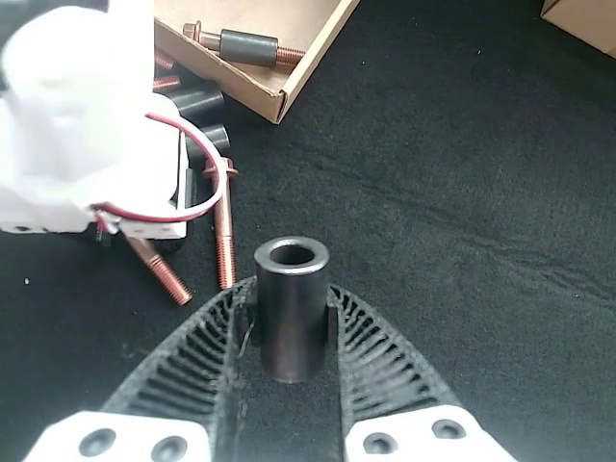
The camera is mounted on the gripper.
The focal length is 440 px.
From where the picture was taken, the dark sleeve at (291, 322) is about 0.119 m away.
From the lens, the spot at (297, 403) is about 0.260 m away.
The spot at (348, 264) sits 0.287 m from the camera.
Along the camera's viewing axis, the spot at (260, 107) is 0.291 m out.
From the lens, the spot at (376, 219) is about 0.299 m away.
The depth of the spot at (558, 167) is 0.338 m.
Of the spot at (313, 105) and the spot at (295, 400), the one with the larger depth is the spot at (313, 105).
